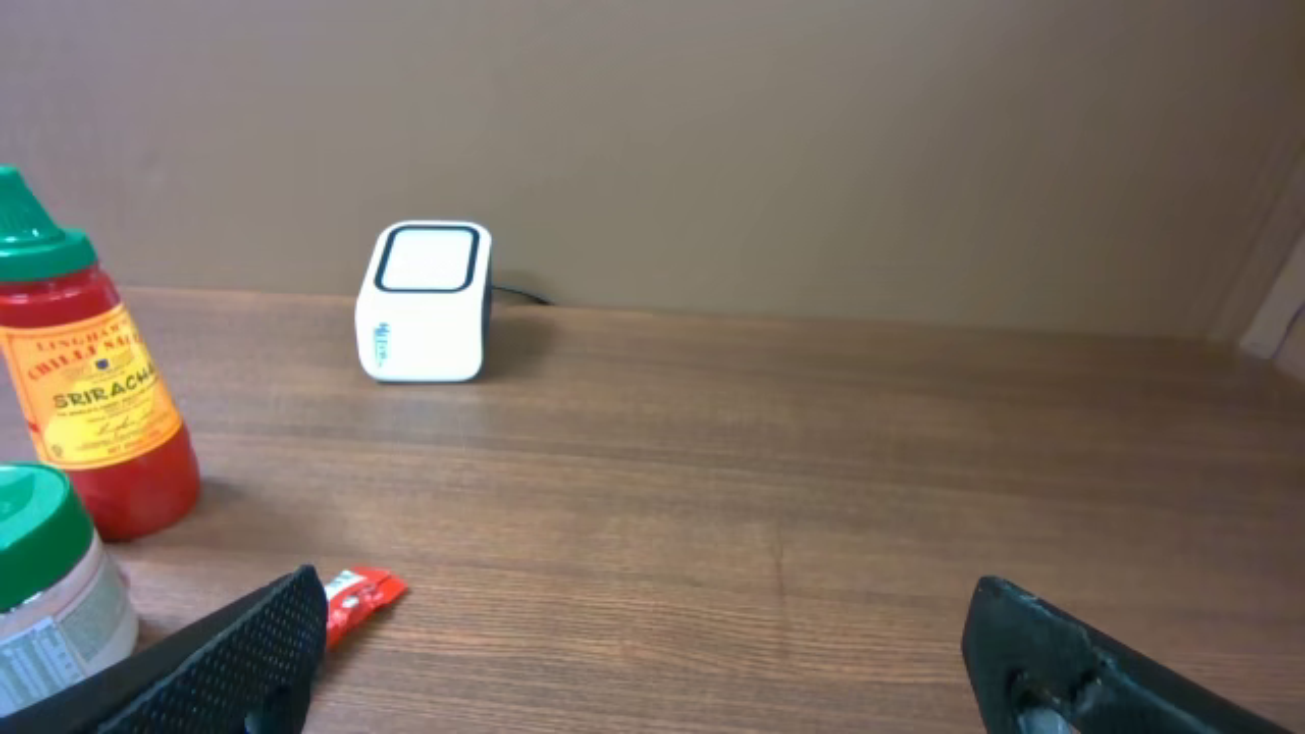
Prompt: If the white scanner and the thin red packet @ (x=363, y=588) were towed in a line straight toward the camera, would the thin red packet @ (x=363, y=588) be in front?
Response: Yes.

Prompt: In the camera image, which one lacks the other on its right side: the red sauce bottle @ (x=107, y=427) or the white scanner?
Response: The white scanner.

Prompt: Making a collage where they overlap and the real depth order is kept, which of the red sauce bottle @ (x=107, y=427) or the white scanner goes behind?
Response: The white scanner.

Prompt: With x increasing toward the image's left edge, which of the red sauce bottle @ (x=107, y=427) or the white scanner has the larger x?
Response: The red sauce bottle.

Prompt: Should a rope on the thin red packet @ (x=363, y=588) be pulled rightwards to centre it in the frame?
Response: Yes.

